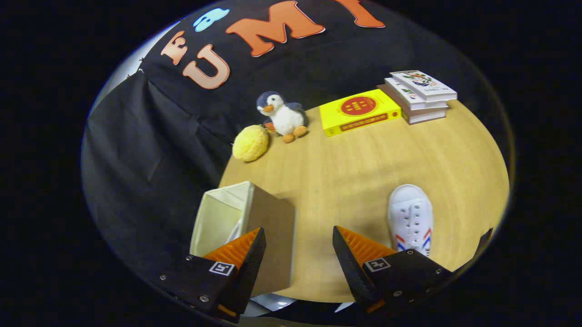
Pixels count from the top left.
please estimate depth for the surface at (270, 106)
In inches, please. Answer in JSON. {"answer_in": 18}
quick q: the surface at (265, 125) under 40 inches from the cam? Answer in JSON. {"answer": true}
Less than 10 inches from the camera: is that where the surface at (261, 108) is? Answer in JSON. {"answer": false}
